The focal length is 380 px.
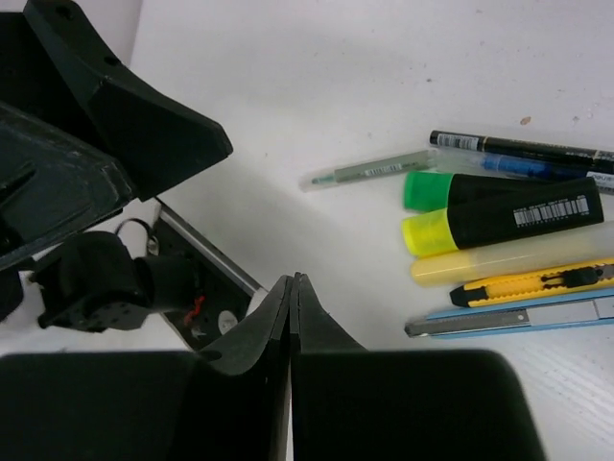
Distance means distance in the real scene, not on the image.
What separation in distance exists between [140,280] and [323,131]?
221 mm

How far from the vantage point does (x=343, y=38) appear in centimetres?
30.5

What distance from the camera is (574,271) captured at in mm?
200

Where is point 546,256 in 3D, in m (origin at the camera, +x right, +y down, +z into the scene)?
(0.128, 0.013, 0.203)

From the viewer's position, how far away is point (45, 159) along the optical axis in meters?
0.120

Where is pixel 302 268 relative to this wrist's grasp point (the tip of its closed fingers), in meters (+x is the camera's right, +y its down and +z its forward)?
(0.000, 0.012, 0.185)

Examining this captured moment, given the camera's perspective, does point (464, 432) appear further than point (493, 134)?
No

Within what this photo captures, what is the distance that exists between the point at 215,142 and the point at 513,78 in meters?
0.188

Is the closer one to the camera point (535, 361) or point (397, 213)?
point (535, 361)

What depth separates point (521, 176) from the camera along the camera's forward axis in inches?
8.63

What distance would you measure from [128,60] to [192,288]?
368 millimetres

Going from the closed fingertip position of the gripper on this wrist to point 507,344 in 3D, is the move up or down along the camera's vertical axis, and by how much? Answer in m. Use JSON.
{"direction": "down", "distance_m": 0.048}

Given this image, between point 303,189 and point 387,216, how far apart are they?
0.086 meters

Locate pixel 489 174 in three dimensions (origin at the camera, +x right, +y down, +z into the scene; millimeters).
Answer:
(112, -36, 233)

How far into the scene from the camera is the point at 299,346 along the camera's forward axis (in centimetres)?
7.9

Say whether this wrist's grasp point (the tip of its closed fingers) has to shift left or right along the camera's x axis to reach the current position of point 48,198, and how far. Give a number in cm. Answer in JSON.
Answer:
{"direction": "left", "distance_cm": 8.4}

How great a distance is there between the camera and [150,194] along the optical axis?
0.184 meters

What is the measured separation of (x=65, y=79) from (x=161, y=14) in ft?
1.279

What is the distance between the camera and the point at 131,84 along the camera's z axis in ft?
0.529

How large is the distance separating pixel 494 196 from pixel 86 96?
21.4 cm

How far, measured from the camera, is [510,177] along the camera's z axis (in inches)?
8.88

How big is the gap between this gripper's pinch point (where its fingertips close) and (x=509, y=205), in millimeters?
132

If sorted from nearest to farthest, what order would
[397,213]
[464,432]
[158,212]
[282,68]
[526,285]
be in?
[464,432] → [526,285] → [397,213] → [282,68] → [158,212]

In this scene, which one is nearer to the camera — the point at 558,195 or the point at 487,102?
the point at 558,195

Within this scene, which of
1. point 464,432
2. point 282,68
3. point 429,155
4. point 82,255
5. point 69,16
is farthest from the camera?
point 282,68

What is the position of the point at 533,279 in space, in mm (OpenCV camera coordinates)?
(129, 27, 215)

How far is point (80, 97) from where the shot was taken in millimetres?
171
